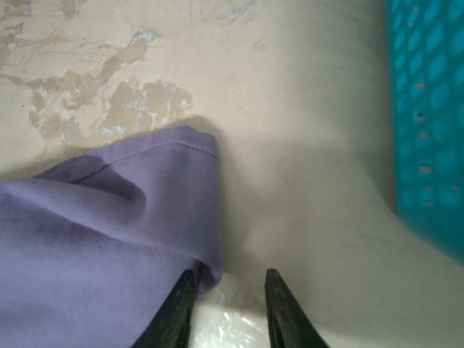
Distance from the jaw tips to the turquoise plastic basket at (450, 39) along the approach axis?
Options: 13 mm | 27 mm

13 mm

What move in the plane at right angles to the fingers makes the tool tip face the turquoise plastic basket head-on?
Options: left by 72 mm, down by 96 mm | right by 72 mm, up by 96 mm | right by 72 mm, down by 96 mm | left by 72 mm, up by 96 mm

right by 72 mm, up by 96 mm

